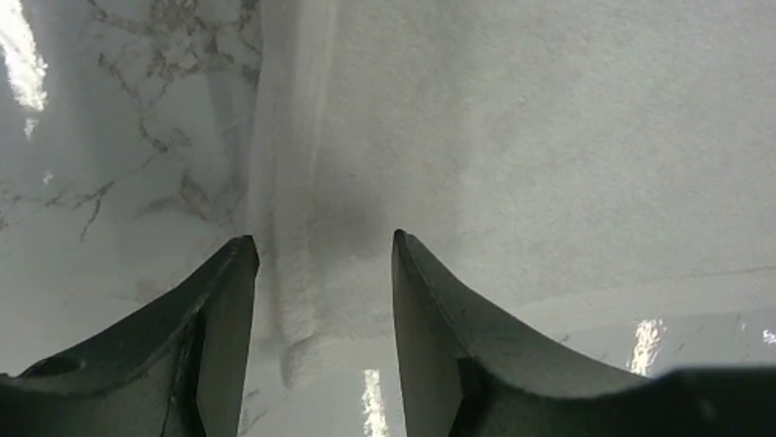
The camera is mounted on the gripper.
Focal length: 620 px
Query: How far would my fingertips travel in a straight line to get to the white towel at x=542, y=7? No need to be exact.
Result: 8 centimetres.
